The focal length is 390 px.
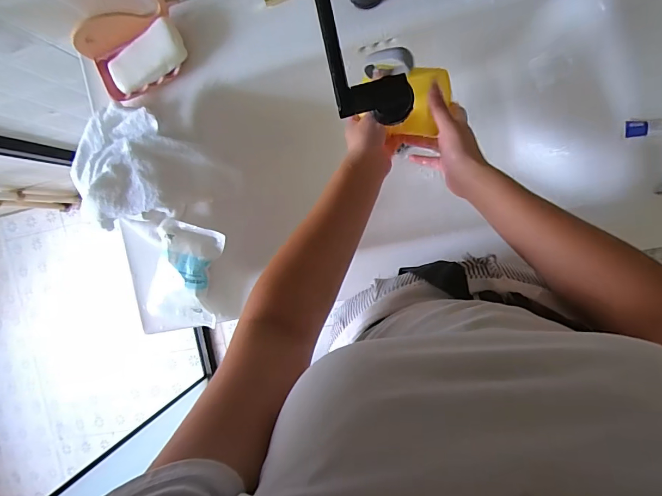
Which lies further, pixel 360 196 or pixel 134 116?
pixel 134 116

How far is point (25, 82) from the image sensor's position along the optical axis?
0.702m

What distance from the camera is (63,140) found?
95.9cm

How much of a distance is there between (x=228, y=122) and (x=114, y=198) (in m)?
0.199

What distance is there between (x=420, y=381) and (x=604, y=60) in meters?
0.534

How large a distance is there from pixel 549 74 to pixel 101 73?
64.3 cm

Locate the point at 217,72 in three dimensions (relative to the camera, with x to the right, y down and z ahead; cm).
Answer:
(-16.7, -25.8, 57.6)

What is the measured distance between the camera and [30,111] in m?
0.805

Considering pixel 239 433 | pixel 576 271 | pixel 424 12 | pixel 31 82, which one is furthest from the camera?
pixel 31 82

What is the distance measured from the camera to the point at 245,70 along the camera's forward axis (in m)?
0.602

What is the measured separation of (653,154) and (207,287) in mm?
618

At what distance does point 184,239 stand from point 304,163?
25.9cm

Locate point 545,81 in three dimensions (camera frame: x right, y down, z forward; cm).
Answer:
(31.3, -24.3, 56.4)

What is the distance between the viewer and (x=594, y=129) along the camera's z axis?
20.81 inches

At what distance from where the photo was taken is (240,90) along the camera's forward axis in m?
0.607

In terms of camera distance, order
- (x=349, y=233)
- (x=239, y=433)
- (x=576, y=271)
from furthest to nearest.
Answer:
(x=349, y=233), (x=576, y=271), (x=239, y=433)

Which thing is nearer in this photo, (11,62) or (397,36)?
(397,36)

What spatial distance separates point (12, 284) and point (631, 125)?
2127mm

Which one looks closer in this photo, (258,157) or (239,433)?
(239,433)

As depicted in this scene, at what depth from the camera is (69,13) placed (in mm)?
540

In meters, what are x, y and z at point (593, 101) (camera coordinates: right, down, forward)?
(0.355, -0.197, 0.521)

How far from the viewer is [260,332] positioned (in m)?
0.313

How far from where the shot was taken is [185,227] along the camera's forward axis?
569 mm
